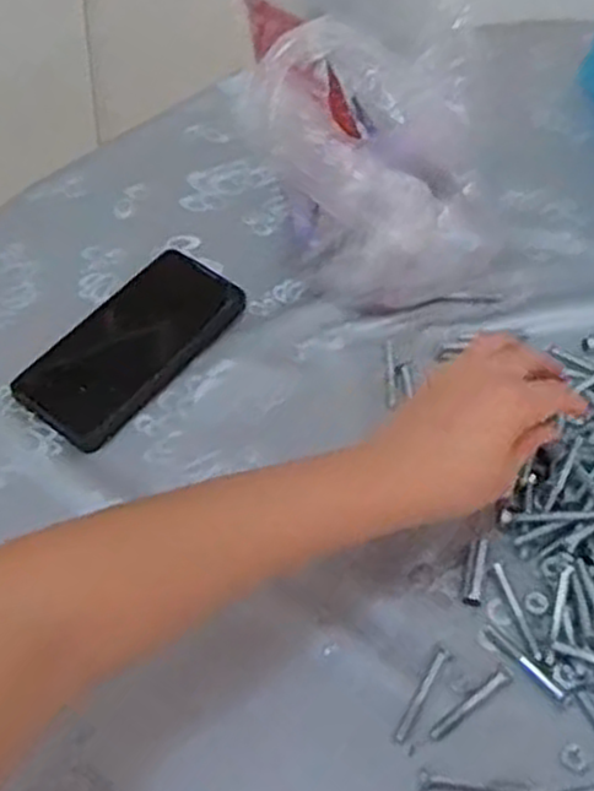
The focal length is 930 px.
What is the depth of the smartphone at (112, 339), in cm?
63.5
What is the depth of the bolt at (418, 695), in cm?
48.8
